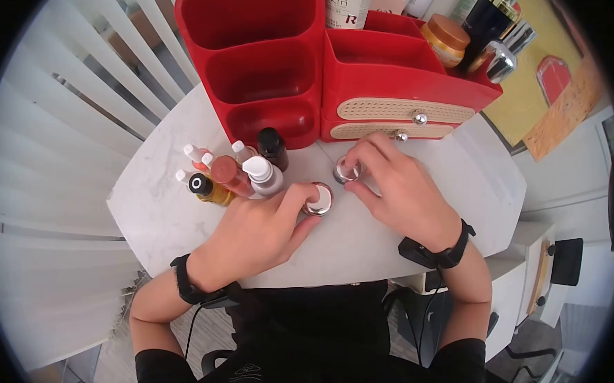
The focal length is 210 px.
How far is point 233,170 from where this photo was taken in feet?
0.684

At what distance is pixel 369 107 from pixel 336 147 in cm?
10.8

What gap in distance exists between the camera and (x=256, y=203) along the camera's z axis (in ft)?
0.713

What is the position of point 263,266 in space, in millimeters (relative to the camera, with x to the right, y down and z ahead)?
(-48, 82, 217)

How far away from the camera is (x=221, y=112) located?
226mm

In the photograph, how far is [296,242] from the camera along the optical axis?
24.2 centimetres

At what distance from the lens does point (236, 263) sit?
0.207m

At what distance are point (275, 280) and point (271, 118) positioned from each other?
0.769 ft

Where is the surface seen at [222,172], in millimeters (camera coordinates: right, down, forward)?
(-87, -21, 208)

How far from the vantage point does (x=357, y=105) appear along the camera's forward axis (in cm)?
20.4

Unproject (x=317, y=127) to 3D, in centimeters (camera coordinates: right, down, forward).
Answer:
(1.4, -9.0, 28.5)

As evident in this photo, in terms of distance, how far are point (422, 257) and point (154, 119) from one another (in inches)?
31.38

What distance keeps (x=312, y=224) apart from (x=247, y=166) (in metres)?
0.108

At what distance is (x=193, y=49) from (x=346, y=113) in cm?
17.2

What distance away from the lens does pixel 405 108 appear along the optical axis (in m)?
0.210

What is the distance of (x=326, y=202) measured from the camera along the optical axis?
0.264 metres

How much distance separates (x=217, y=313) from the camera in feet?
3.131
